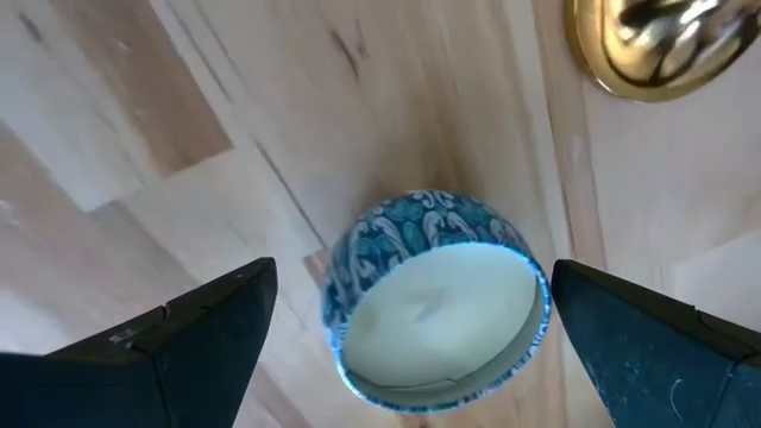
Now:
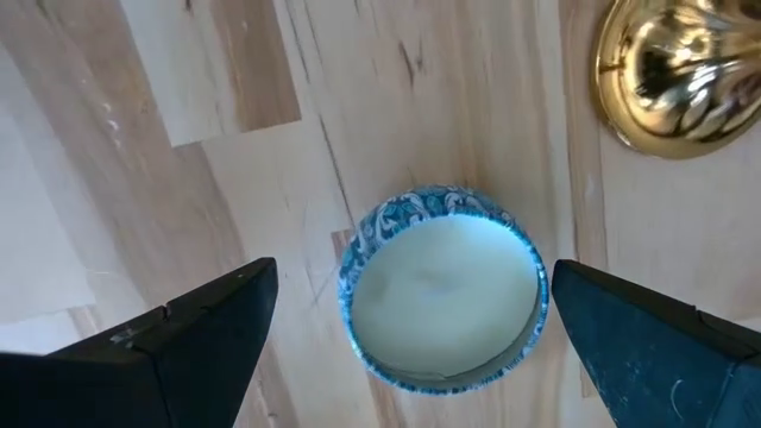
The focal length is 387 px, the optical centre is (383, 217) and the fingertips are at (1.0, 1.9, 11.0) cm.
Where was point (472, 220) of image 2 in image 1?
[460, 247]
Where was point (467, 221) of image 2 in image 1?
[455, 249]
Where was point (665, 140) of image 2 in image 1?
[647, 89]
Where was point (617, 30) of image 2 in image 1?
out of view
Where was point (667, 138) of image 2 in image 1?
[649, 87]
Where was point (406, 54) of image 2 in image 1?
[342, 42]
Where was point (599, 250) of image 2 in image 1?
[591, 211]
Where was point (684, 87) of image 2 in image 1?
[674, 19]
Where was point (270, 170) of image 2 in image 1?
[213, 210]
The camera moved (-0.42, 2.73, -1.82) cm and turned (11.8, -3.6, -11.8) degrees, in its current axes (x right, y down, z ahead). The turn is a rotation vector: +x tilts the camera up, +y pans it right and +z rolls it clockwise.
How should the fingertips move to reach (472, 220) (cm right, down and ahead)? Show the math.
Same point in image 1: (460, 247)
Lens distortion: small
Corrected for the turn = (460, 247) rotated by (-11.8, 3.6, 11.8) degrees = (473, 349)
Disparity in y = 349 − 220 = 129 px
Pixels from centre = 349 − 217 = 132 px
Depth = (focal length × move down − pixels from centre × move ahead) ÷ disparity = (387 × 2.73 − 132 × (-1.82)) ÷ 129 = (1056.51 − (-240.24)) ÷ 129 = 1296.75 ÷ 129 = 10.1 cm
Right of the camera = (x − centre x) × depth ÷ focal length = (472 − 383) × 10.1 ÷ 387 = 2.3 cm
Down from the camera = (y − centre y) × depth ÷ focal length = (220 − 217) × 10.1 ÷ 387 = 0.1 cm
Offset = (right, down, depth) − fingertips = (2.3, 0.1, 10.1) − (1.0, 1.9, 11.0) = (1.3, -1.8, -0.9) cm
Between the fingers? no
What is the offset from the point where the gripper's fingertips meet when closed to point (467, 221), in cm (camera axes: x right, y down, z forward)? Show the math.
Same point in image 1: (455, 249)
Lens distortion: small
Corrected for the turn = (455, 249) rotated by (-11.8, 3.6, 11.8) degrees = (467, 350)
Disparity in y = 350 − 221 = 129 px
Pixels from centre = 350 − 217 = 133 px
Depth = (focal length × move down − pixels from centre × move ahead) ÷ disparity = (387 × 2.73 − 133 × (-1.82)) ÷ 129 = (1056.51 − (-242.06)) ÷ 129 = 1298.57 ÷ 129 = 10.1 cm
Right of the camera = (x − centre x) × depth ÷ focal length = (467 − 383) × 10.1 ÷ 387 = 2.2 cm
Down from the camera = (y − centre y) × depth ÷ focal length = (221 − 217) × 10.1 ÷ 387 = 0.1 cm
Offset = (right, down, depth) − fingertips = (2.2, 0.1, 10.1) − (1.0, 1.9, 11.0) = (1.2, -1.8, -0.9) cm
Between the fingers? no
